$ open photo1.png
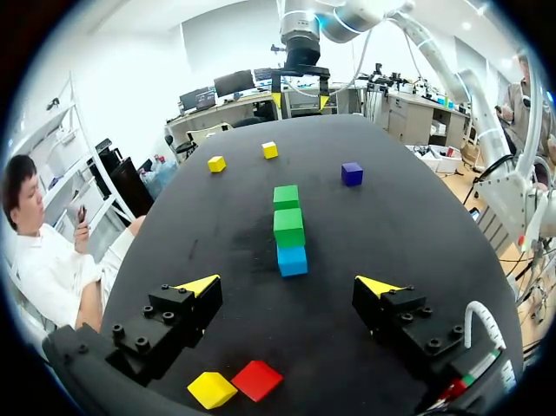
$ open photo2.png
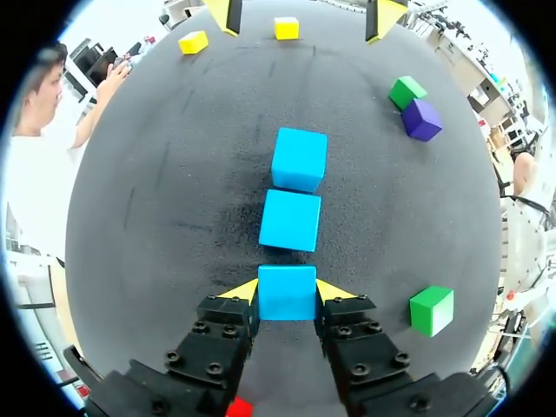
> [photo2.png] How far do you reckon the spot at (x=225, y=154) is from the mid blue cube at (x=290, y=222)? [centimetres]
8
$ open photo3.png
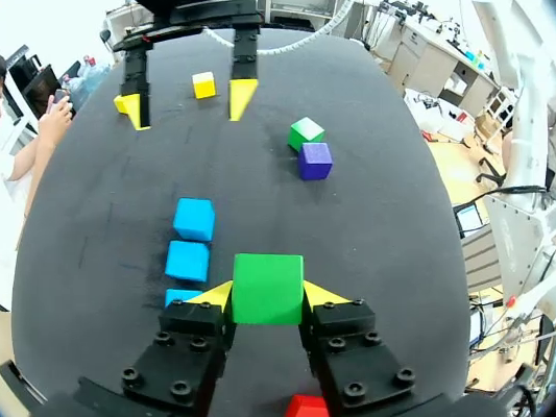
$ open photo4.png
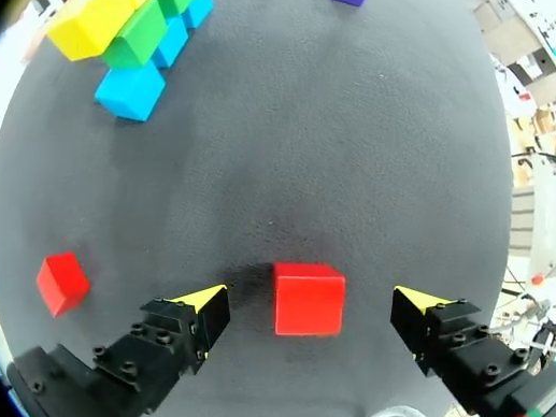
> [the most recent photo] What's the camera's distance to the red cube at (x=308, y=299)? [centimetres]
9
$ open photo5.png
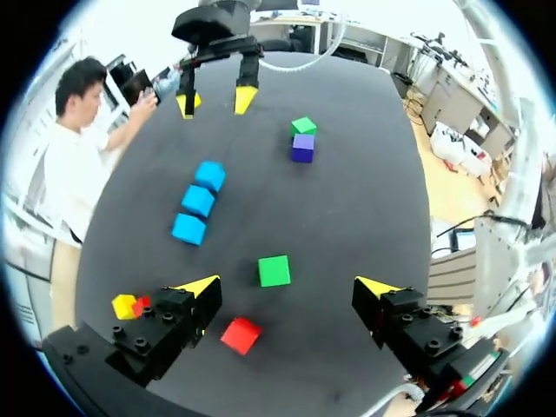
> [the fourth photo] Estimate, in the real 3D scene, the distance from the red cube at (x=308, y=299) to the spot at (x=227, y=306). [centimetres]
4
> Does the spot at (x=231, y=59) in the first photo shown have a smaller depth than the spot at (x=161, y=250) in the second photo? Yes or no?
no
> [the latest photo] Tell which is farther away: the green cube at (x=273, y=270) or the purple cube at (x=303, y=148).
purple cube
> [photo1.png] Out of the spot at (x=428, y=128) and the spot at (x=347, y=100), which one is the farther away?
spot at (x=347, y=100)
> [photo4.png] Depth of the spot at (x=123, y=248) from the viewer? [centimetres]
12
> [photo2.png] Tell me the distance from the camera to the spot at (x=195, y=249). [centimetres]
12
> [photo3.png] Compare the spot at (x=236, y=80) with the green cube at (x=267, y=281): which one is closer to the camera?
green cube at (x=267, y=281)
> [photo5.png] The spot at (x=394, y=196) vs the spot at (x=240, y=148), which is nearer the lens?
spot at (x=394, y=196)
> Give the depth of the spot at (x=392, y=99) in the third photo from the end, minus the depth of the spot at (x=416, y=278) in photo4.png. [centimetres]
23
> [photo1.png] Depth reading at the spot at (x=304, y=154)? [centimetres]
43
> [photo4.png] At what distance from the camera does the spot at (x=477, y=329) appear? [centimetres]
5
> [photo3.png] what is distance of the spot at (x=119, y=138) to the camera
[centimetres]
26
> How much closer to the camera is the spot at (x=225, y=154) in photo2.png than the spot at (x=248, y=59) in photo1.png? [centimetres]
201
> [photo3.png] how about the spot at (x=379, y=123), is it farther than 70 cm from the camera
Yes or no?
no
